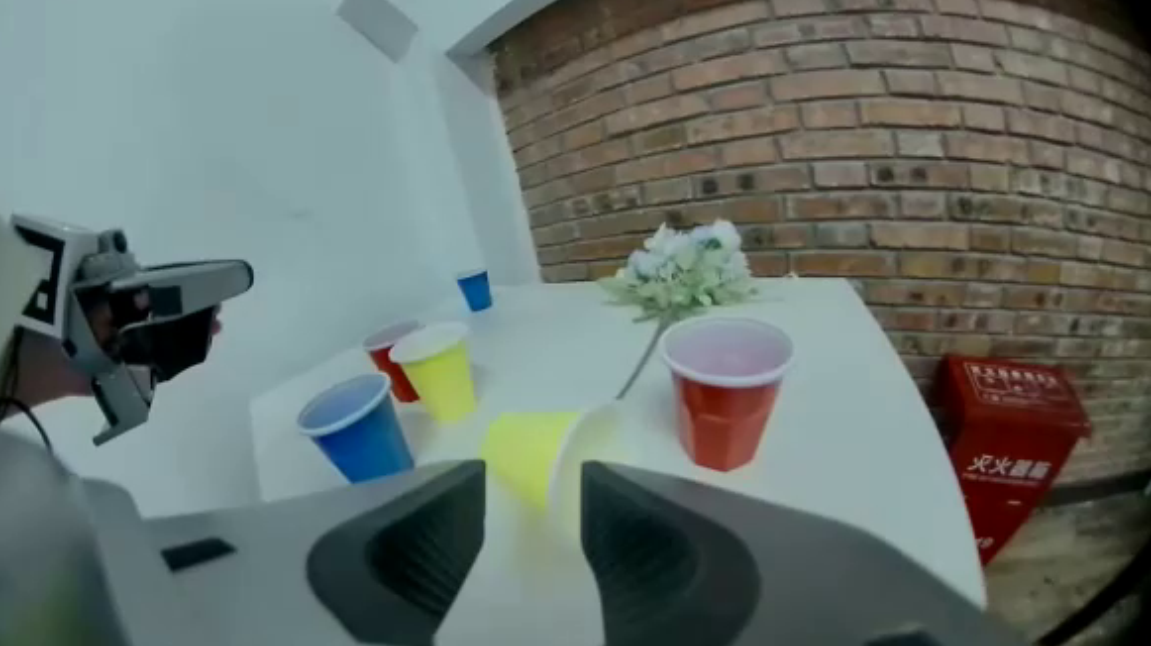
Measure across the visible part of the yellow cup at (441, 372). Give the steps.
Real span ≈ 5.4 cm
Edges: (407, 377), (470, 369)
Apparent span = √((470 − 407)² + (377 − 369)²) = 64 px
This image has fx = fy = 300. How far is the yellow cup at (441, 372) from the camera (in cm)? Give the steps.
Depth = focal length × real span / apparent span = 300 × 5.4 / 64 = 25.3 cm
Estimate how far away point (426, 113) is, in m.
0.689
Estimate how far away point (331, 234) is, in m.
0.611
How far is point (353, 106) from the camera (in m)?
0.614
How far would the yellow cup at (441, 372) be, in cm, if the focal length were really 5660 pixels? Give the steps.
Depth = focal length × real span / apparent span = 5660 × 5.4 / 64 = 477.6 cm
